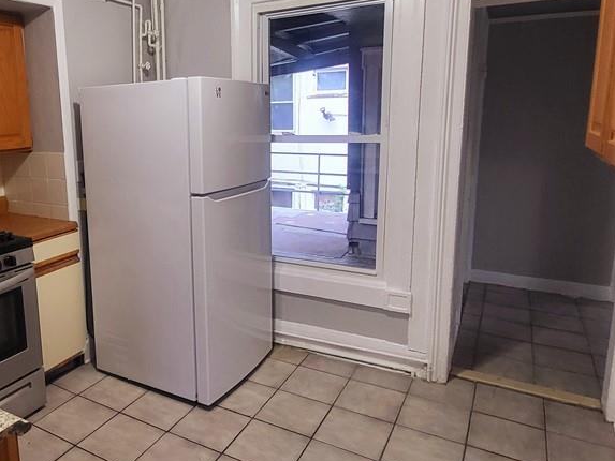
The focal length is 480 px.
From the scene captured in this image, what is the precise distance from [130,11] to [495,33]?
2.97m

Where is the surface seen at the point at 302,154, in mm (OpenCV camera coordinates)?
(-67, -476, 3002)

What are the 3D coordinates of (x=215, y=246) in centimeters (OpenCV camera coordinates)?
(-47, 7, 231)

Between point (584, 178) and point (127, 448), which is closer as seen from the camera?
point (127, 448)

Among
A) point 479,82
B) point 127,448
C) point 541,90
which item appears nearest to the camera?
point 127,448

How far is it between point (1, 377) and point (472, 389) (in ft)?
7.87

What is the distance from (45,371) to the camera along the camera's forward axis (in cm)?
240

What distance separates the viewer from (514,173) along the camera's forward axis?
446 centimetres

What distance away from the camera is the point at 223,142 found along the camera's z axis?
2.27m

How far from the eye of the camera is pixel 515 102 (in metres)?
4.31

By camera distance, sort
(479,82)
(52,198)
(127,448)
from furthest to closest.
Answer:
(479,82) → (52,198) → (127,448)

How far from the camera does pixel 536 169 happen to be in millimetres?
4413

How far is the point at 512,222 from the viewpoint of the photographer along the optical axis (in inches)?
179

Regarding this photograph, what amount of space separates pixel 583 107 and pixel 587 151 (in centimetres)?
35

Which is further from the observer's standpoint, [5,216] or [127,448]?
[5,216]

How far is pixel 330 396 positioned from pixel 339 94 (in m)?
1.67

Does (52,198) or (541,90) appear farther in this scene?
(541,90)

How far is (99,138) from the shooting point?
2279 millimetres

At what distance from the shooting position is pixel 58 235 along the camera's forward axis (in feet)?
7.65

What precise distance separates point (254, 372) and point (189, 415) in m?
0.53

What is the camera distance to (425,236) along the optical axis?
272cm

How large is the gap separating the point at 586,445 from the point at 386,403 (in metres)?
0.82

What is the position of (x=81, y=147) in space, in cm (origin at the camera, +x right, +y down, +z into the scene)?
(-130, -47, 249)
